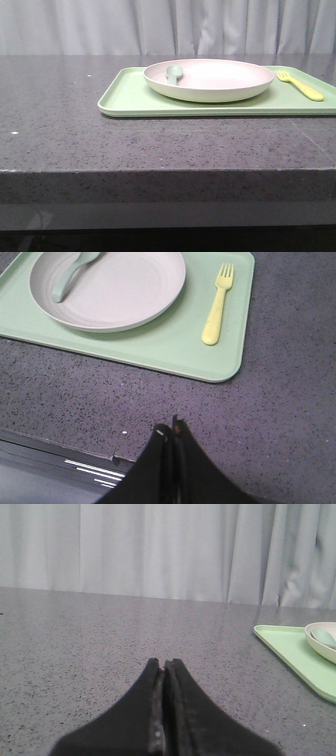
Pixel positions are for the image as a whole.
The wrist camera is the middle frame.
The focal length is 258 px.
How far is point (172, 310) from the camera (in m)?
0.381
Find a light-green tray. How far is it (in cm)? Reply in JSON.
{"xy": [157, 354], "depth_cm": 34.1}
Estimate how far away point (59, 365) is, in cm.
33.4
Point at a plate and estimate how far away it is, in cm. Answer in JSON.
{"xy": [113, 291], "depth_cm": 39.9}
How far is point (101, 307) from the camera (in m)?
0.381
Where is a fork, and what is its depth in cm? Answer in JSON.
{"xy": [216, 304], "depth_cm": 37.9}
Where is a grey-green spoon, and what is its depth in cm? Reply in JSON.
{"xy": [71, 275], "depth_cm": 39.1}
